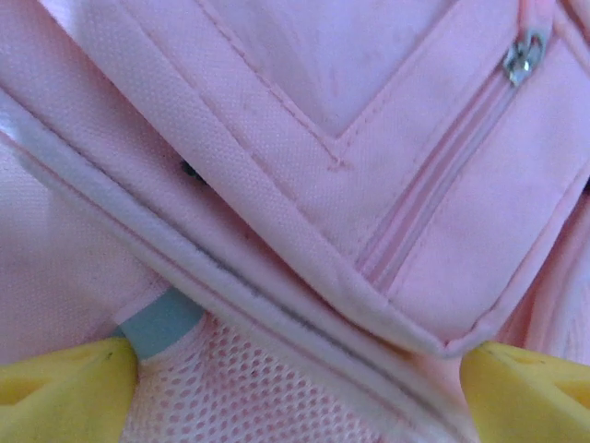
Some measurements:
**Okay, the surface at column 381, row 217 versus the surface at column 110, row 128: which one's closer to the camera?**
the surface at column 110, row 128

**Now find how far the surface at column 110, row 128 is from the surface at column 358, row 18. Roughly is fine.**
Looks like 3 in.

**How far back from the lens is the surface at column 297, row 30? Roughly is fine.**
The surface at column 297, row 30 sits about 3 in away.

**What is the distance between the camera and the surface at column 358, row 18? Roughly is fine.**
It's about 4 in away.

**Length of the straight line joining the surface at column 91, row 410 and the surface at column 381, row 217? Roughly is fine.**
It's about 3 in.

